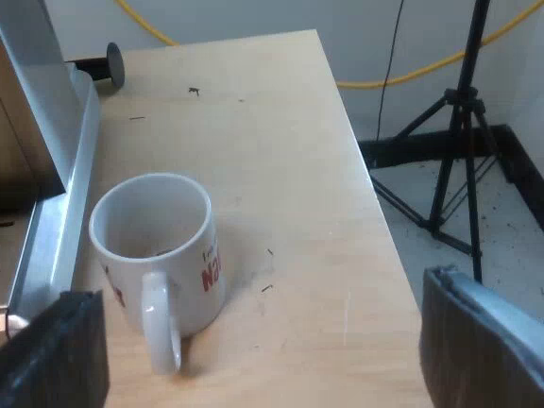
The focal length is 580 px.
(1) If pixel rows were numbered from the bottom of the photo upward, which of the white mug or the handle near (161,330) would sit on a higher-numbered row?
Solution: the white mug
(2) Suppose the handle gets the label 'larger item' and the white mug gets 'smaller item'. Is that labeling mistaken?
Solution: yes
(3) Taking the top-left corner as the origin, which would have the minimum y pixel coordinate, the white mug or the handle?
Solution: the white mug
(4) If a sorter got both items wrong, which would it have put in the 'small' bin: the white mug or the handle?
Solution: the white mug
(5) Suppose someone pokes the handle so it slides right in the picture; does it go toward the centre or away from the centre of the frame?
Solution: toward the centre
